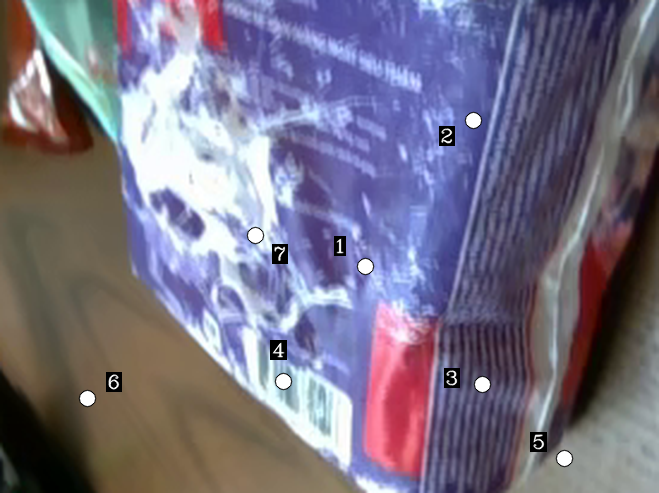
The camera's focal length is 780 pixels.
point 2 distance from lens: 11 cm
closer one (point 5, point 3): Point 3
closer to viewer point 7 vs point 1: Point 1
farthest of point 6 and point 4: Point 6
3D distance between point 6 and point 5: 35 cm
